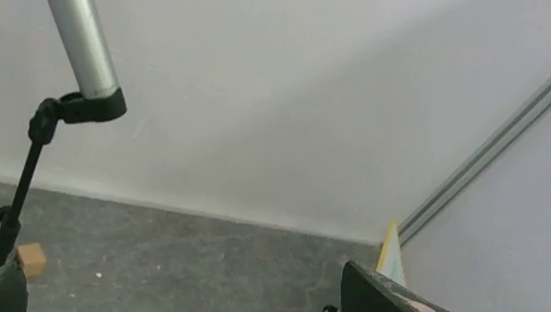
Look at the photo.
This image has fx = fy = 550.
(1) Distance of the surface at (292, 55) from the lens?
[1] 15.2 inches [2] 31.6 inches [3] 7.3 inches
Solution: 2
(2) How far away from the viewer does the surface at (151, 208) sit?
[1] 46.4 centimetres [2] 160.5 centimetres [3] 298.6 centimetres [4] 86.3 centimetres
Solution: 4
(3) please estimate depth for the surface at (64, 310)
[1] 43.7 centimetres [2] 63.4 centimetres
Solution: 2
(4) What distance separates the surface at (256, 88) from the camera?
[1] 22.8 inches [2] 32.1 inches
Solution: 2
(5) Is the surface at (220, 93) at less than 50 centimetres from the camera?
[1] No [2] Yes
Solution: 1
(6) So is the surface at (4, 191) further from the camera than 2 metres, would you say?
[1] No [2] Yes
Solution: 1
